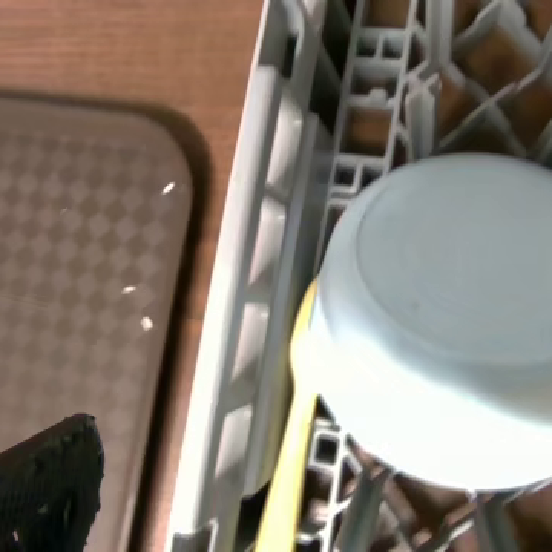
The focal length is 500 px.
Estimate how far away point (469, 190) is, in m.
0.158
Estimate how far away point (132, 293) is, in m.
0.277
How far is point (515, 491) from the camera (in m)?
0.222
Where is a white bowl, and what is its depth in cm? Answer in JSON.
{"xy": [480, 330], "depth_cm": 13.5}
